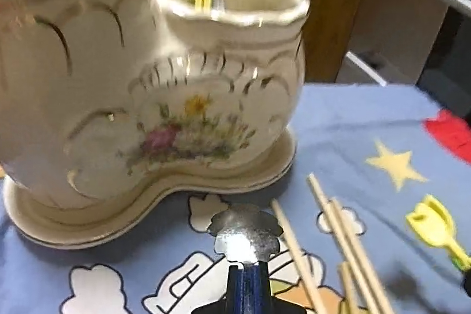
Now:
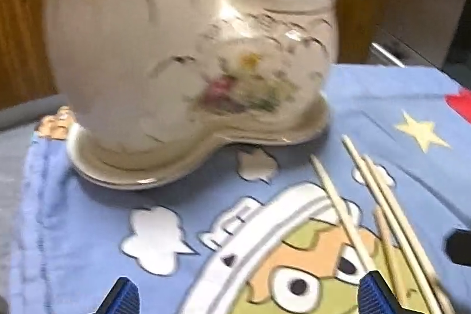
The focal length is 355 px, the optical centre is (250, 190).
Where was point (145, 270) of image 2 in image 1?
out of view
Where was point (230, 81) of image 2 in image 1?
[172, 129]
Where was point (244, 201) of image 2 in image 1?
[195, 258]
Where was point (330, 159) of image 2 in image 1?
[293, 204]
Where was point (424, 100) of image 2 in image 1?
[400, 126]
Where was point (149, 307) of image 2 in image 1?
out of view
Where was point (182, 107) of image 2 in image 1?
[116, 161]
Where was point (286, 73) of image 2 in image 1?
[240, 116]
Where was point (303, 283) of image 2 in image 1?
out of view
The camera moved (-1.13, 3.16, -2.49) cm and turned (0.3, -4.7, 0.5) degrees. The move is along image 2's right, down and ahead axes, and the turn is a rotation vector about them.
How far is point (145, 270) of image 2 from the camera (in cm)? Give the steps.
Same point in image 1: out of view, so can't triangulate
Estimated depth ~ 17.8 cm
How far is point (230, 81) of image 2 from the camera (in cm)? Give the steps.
Same point in image 1: (172, 129)
Lens distortion: small
Corrected for the turn = (172, 129) rotated by (-0.3, 4.7, -0.5) degrees = (202, 132)
Shift in y = 132 - 81 = 51 px
Pixels from centre = 132 - 190 = -58 px
Depth = (focal length * move down - pixels from centre * move ahead) / shift = (355 * 3.16 - (-58) * (-2.49)) / 51 = (1121.8 - 144.42) / 51 = 977.38 / 51 = 19.2 cm
